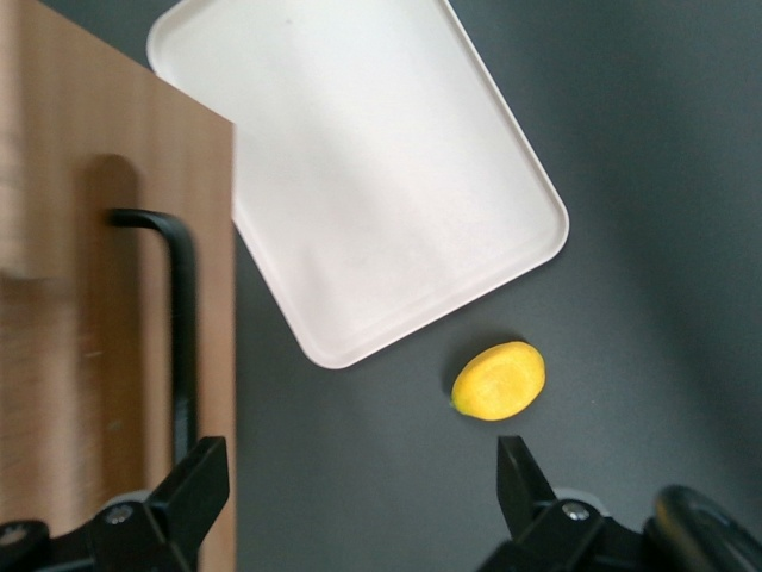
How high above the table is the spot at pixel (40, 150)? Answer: approx. 29.7 centimetres
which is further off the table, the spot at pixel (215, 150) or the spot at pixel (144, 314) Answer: the spot at pixel (144, 314)
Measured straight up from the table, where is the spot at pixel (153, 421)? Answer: approx. 25.3 centimetres
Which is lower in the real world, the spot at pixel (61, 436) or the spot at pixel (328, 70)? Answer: the spot at pixel (328, 70)
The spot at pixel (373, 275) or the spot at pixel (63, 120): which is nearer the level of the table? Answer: the spot at pixel (373, 275)
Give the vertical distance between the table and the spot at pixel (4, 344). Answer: approx. 31.3 centimetres
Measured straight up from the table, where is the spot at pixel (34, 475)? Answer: approx. 30.8 centimetres
